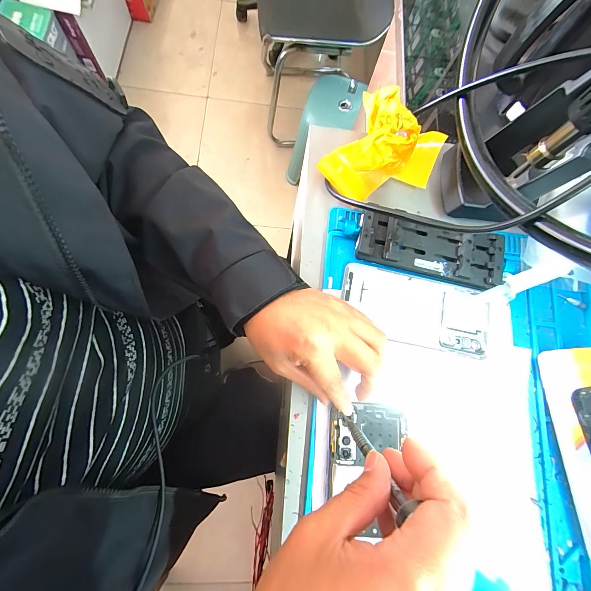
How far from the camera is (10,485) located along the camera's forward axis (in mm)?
185

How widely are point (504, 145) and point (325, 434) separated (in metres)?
0.361

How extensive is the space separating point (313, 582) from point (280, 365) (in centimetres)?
13.9

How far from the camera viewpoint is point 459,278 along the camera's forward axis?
0.292 m

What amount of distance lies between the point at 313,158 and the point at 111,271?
0.263 metres

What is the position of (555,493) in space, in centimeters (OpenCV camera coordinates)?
(24.6, 18.7, 26.7)

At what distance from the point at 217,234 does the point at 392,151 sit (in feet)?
0.672

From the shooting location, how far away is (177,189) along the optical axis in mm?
264

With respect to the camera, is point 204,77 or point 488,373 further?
point 204,77

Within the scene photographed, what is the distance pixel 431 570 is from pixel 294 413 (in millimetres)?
172

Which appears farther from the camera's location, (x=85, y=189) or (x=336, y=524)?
(x=85, y=189)

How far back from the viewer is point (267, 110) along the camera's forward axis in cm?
119.9

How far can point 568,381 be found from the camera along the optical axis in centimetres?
27.1

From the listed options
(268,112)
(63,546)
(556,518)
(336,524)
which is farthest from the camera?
(268,112)

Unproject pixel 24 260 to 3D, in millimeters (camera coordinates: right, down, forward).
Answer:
(-161, -21, 168)

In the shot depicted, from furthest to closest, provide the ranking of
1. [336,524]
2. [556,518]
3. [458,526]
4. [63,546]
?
[556,518] > [63,546] > [336,524] > [458,526]

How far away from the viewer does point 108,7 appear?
1039 millimetres

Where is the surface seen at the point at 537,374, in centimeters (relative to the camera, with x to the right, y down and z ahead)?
(24.9, 8.1, 29.1)

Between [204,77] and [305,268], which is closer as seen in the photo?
[305,268]

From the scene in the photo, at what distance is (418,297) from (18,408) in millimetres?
341

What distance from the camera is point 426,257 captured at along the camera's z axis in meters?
0.294

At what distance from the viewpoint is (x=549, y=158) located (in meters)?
0.267

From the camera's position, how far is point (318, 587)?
0.112 metres
